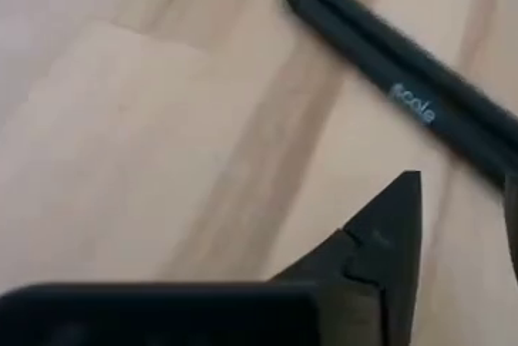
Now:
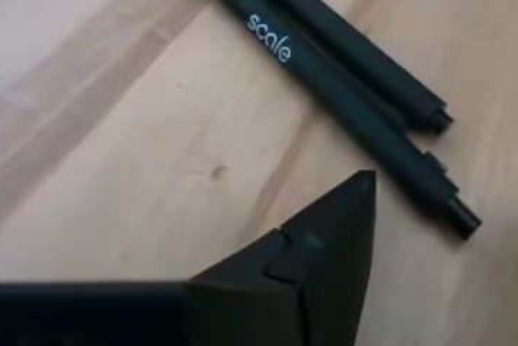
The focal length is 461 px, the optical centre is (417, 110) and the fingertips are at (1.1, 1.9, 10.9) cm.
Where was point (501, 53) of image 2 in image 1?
out of view
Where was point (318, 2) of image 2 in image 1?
[439, 64]
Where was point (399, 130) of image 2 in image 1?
out of view
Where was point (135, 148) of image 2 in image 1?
[333, 205]
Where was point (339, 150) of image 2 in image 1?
[480, 192]
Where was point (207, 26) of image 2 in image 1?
[352, 93]
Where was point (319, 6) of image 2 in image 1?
[441, 69]
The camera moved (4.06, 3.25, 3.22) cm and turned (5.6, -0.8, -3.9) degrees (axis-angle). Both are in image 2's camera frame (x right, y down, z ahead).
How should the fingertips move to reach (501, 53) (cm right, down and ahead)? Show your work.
Match in image 1: out of view, so can't triangulate
Depth by eye ≈ 14.9 cm
Right of the camera = (x - centre x) * depth / focal length = (501 - 417) * 14.9 / 461 = 2.7 cm
Down from the camera = (y - centre y) * depth / focal length = (53 - 110) * 14.9 / 461 = -1.8 cm
Offset = (right, down, depth) - fingertips = (2.7, -1.8, 14.9) - (1.1, 1.9, 10.9) = (1.6, -3.7, 4.0) cm
Between the fingers? no
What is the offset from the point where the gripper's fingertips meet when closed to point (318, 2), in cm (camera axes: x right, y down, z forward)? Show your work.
Match in image 1: (439, 64)
Lens distortion: small
Without the rotation = (439, 64) rotated by (-5.6, 0.8, 3.9) degrees = (447, 111)
Disparity in x = 447 - 318 = 129 px
Pixels from centre = 447 - 417 = 30 px
Depth = (focal length * move right - pixels from centre * move ahead) / disparity = (461 * 4.06 - 30 * 3.22) / 129 = (1871.66 - 96.6) / 129 = 1775.06 / 129 = 13.8 cm
Right of the camera = (x - centre x) * depth / focal length = (318 - 417) * 13.8 / 461 = -3.0 cm
Down from the camera = (y - centre y) * depth / focal length = (2 - 110) * 13.8 / 461 = -3.2 cm
Offset = (right, down, depth) - fingertips = (-3.0, -3.2, 13.8) - (1.1, 1.9, 10.9) = (-4.1, -5.1, 2.9) cm
Between the fingers? no
